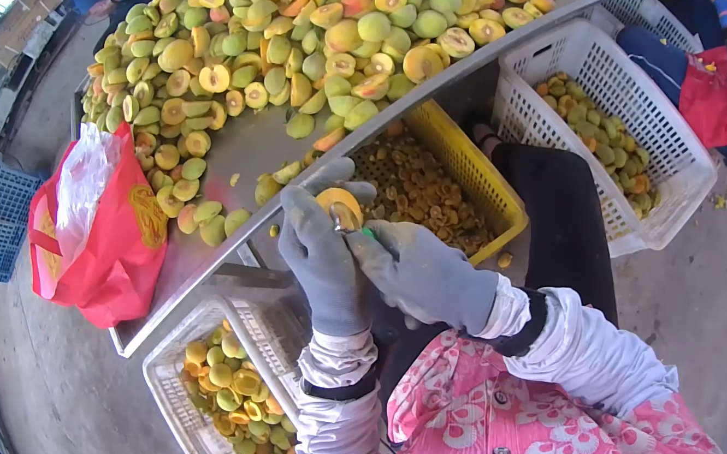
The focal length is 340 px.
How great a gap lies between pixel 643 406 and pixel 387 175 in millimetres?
834

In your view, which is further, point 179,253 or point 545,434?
point 179,253

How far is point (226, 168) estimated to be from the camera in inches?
24.17

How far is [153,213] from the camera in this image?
518 mm

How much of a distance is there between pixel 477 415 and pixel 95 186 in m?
0.555

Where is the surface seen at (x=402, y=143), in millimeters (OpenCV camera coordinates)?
(111, -244, 950)

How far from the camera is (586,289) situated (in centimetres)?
39.2

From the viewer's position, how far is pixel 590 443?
0.585 ft

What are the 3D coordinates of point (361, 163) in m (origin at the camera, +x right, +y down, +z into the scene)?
(-0.007, -0.186, 0.972)

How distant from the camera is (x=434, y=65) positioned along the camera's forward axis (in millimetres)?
503

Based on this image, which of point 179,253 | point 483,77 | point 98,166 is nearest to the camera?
point 98,166

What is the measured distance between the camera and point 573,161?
40.8 centimetres

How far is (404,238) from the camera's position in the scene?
0.264 meters

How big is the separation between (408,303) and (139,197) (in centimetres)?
51.8

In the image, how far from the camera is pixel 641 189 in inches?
27.73

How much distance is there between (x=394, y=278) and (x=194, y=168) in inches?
20.38

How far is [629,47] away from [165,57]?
3.494 feet

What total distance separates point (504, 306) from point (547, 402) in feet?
0.486

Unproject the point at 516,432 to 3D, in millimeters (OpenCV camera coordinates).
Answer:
(131, 173, 226)

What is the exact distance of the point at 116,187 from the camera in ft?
1.347

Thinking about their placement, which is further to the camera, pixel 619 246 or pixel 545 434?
pixel 619 246

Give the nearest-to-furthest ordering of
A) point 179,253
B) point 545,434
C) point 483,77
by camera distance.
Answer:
1. point 545,434
2. point 179,253
3. point 483,77

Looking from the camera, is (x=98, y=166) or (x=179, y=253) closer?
(x=98, y=166)
